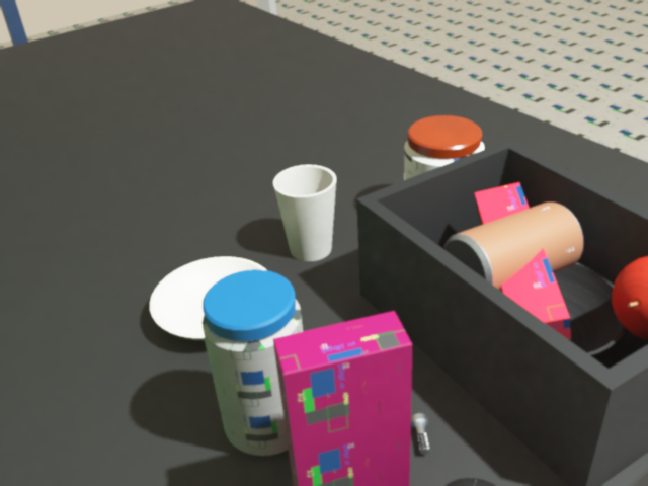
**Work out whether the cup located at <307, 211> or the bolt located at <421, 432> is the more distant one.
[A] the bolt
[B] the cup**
B

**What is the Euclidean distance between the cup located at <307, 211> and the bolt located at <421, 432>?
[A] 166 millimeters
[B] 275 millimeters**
B

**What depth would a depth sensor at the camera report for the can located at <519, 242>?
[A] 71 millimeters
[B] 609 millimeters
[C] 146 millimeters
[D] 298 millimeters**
B

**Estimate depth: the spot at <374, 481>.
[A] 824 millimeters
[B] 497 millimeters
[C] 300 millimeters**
B

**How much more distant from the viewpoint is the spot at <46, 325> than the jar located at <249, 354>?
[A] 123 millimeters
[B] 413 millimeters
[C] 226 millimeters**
C

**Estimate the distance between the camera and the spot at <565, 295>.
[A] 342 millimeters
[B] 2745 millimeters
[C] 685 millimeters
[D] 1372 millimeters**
C

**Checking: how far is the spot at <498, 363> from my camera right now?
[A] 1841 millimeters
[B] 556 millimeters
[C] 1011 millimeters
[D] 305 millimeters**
B

